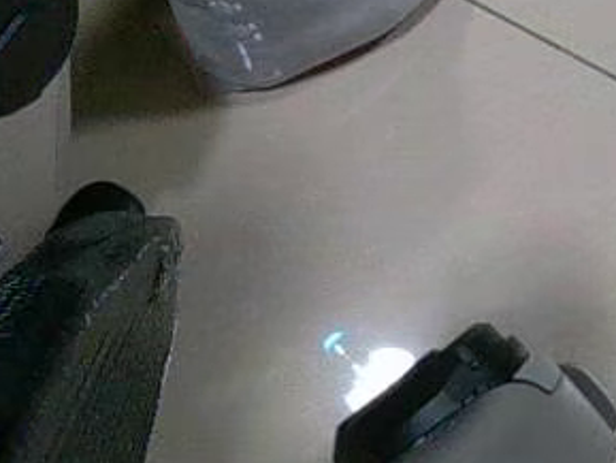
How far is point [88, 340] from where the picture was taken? About 7.6 centimeters from the camera.
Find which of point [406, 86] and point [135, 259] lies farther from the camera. The farther one is point [406, 86].
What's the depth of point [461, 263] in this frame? It's about 62.6 centimeters away.
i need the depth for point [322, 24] Maybe 59.6 centimeters.
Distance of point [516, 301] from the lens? Roughly 61.3 centimeters from the viewpoint.
